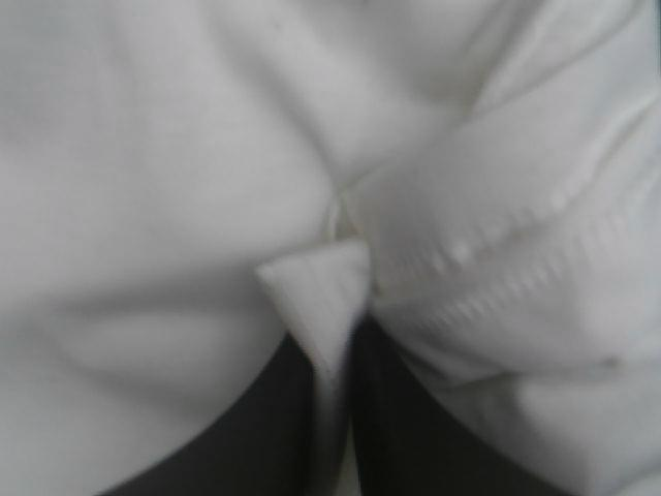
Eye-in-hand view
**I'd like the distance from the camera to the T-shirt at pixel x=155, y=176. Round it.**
Around 12cm.

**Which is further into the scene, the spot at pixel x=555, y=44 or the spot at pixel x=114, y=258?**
The spot at pixel x=114, y=258 lies farther out.

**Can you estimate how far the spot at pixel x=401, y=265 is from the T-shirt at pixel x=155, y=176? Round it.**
6cm

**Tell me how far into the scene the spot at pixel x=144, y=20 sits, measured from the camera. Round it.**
That's 11cm.

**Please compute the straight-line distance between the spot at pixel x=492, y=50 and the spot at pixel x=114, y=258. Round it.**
That's roughly 10cm.

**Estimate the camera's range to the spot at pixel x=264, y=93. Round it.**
Its depth is about 11cm.

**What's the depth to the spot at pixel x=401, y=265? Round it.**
Around 12cm.

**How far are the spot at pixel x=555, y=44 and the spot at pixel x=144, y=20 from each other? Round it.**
About 9cm.

